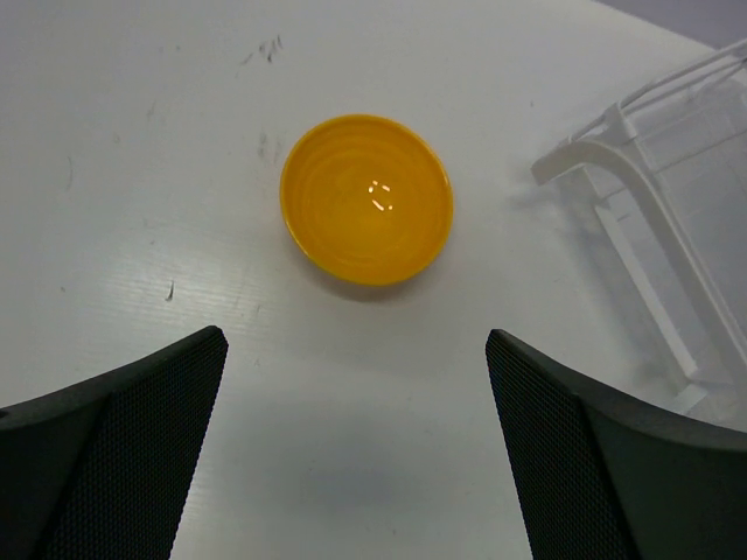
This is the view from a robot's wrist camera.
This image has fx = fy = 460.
Is the orange-yellow bowl at (367, 201) still farther away than 10 centimeters along the line the tool tip is pointing?
yes

